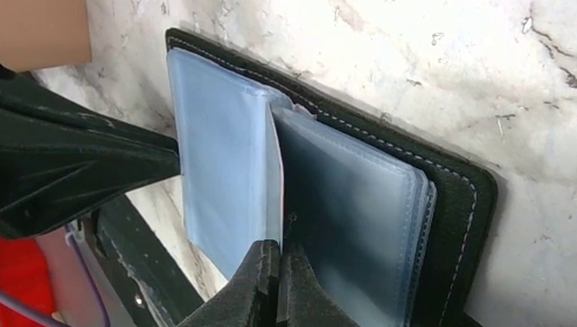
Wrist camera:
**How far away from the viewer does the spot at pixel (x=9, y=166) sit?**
213 millimeters

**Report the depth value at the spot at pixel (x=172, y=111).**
251 millimeters

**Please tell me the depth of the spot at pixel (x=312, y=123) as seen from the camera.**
155 millimeters

